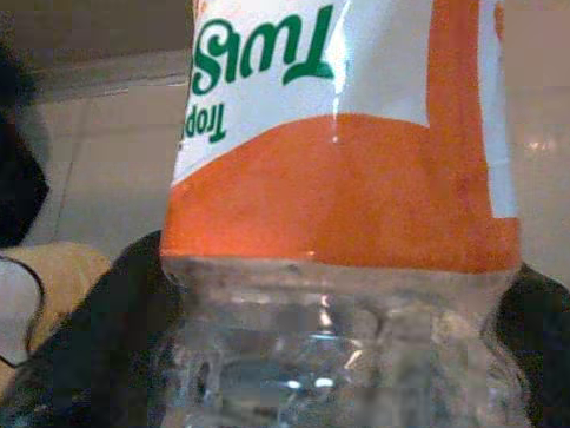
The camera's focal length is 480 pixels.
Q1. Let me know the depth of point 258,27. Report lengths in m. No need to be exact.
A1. The depth is 0.07 m.

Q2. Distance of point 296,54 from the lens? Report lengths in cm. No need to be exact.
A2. Somewhere near 7 cm.

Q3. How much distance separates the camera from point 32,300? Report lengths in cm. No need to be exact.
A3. Looks like 37 cm.

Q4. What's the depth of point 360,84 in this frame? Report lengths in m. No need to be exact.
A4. 0.06 m, roughly.

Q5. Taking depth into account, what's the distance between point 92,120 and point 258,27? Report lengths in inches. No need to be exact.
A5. I'd say 38 in.

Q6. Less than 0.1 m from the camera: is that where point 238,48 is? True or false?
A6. true

